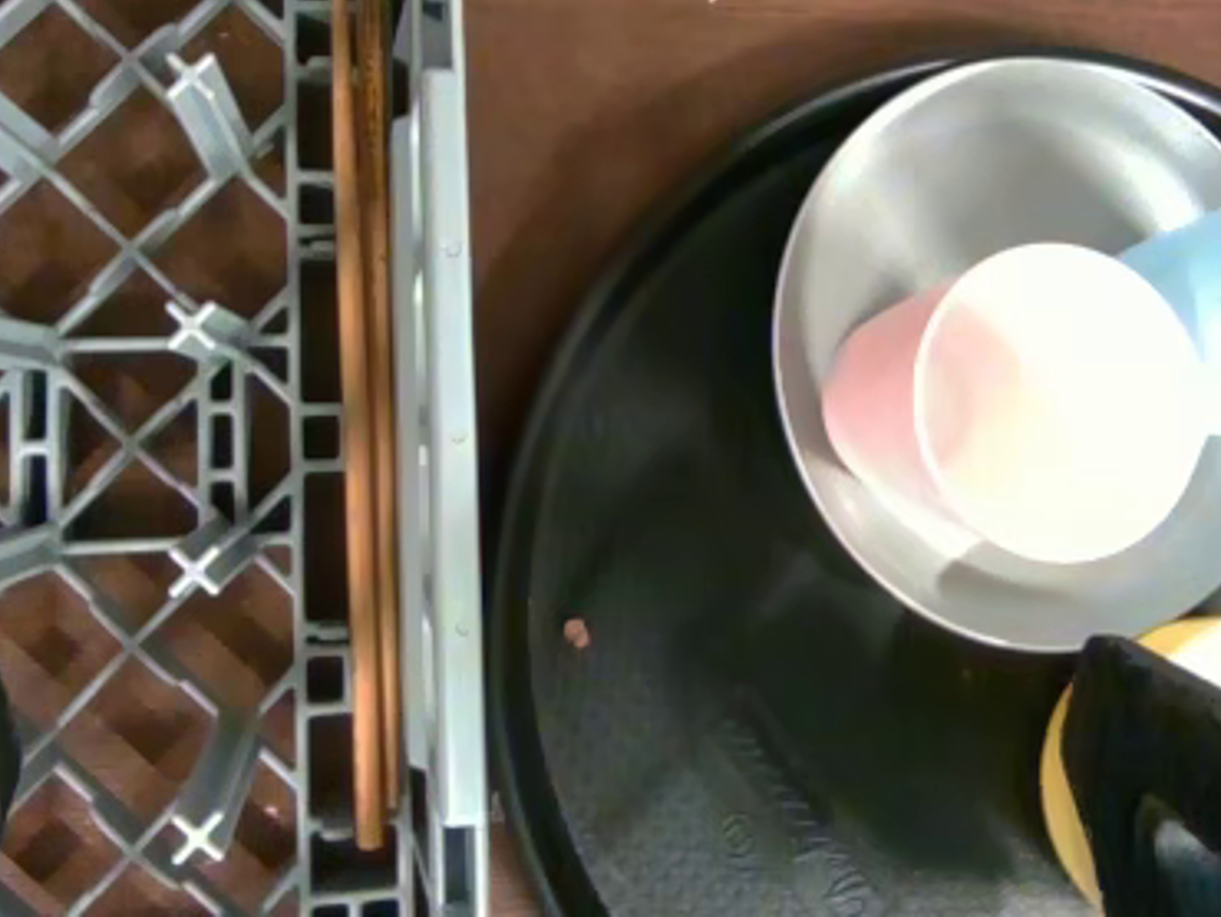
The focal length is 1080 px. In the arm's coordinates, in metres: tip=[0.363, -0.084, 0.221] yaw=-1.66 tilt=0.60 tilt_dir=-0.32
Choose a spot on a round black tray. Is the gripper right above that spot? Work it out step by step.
Round black tray: pixel (767, 747)
Where the gripper would land: (444, 562)
Offset right in the picture ≈ 0.106 m
Offset up in the picture ≈ -0.067 m
Picture right, in the arm's axes = (cos(yaw), sin(yaw)) = (cos(-1.66), sin(-1.66)) = (-0.089, -0.996)
Picture up, in the arm's axes = (-sin(yaw), cos(yaw)) = (0.996, -0.089)
Move = offset right * picture right + offset up * picture up = 0.106 * (-0.089, -0.996) + (-0.067) * (0.996, -0.089) = (-0.076, -0.100) m
Target = tip + move = (0.363, -0.084) + (-0.076, -0.100) = (0.287, -0.184) m
Distance to move = sqrt((-0.076)^2 + (-0.100)^2) = 0.126 m
Lined up (within 0.02 m)? 0.126 >= 0.02, so no
